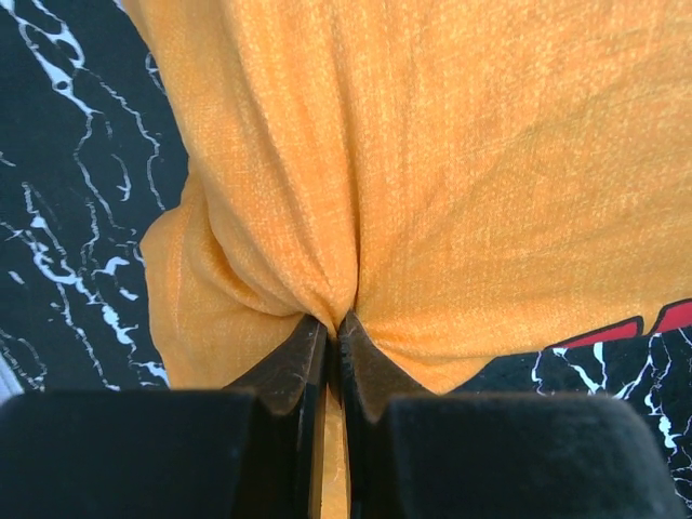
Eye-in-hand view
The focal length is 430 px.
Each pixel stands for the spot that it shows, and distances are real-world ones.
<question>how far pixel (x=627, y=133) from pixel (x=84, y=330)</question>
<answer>31.3 cm</answer>
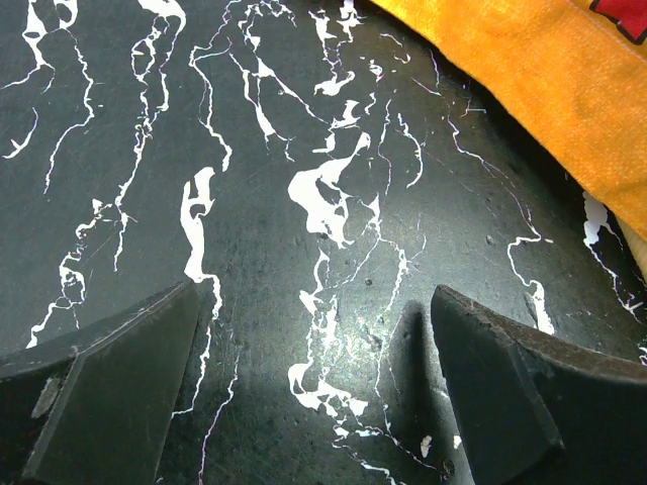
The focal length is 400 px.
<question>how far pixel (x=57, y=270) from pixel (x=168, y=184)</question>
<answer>5.5 cm</answer>
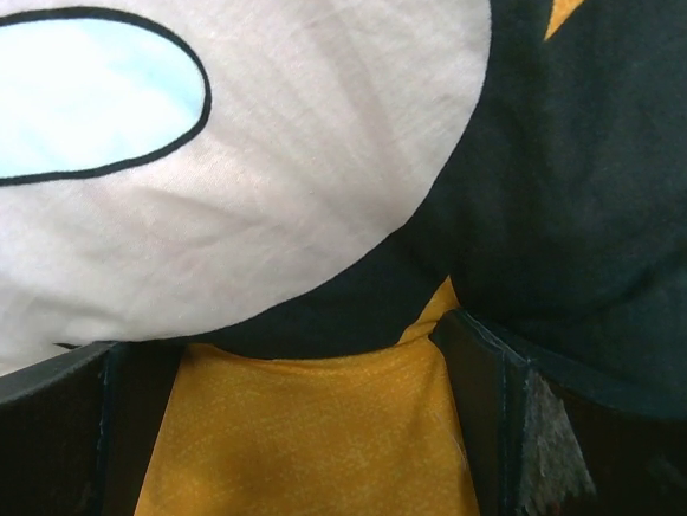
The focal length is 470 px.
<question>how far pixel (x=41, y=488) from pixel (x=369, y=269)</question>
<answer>8.5 cm</answer>
